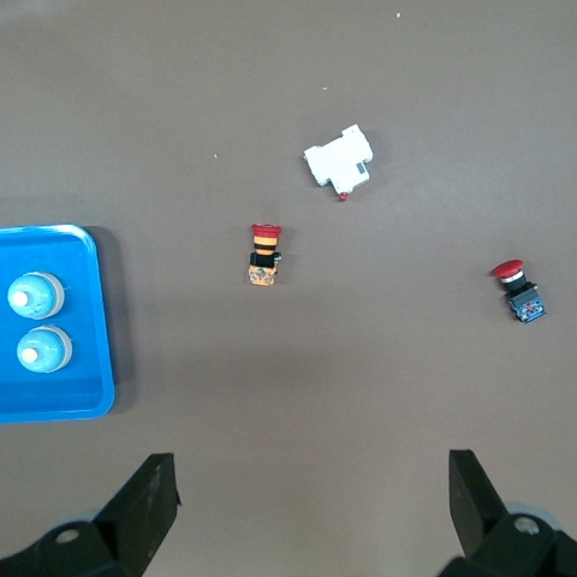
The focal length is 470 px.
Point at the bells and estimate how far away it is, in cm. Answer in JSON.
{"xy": [35, 295], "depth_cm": 59.8}
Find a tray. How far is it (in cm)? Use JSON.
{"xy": [28, 409], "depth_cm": 63.3}
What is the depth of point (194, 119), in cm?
60.3
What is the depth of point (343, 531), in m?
0.67
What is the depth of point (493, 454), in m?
0.65
